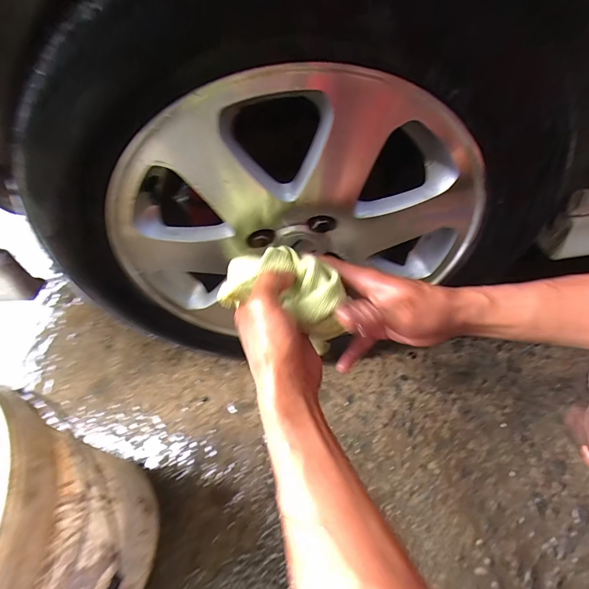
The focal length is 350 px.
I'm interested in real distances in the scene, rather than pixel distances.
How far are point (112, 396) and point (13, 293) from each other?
295 millimetres

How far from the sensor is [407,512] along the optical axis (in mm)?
494

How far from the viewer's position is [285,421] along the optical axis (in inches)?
9.76

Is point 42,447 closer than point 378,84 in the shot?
No

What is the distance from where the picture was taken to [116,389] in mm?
664

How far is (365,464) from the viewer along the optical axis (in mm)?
534

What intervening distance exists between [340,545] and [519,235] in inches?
14.63

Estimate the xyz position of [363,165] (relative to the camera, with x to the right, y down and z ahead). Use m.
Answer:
(0.073, -0.138, 0.369)

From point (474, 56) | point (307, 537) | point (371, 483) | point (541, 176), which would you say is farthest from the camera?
point (371, 483)

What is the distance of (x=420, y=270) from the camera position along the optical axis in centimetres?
46.8

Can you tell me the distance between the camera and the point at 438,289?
0.321 metres

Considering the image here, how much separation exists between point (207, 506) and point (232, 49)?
587mm

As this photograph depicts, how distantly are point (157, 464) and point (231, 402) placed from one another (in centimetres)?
15.3

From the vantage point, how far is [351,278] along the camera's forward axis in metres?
0.341

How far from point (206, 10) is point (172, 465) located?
601 mm

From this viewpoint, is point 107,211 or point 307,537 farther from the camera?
point 107,211

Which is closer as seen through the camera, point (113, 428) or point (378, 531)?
point (378, 531)

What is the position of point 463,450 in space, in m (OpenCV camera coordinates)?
(0.255, 0.235, 0.531)

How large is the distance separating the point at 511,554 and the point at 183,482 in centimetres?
47.0

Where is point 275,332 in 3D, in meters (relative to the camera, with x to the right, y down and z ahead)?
(-0.015, 0.030, 0.270)

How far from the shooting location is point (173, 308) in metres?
0.485

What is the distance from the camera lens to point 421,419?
1.851ft

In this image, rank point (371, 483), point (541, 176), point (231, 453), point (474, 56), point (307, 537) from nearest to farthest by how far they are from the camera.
point (307, 537) < point (474, 56) < point (541, 176) < point (371, 483) < point (231, 453)
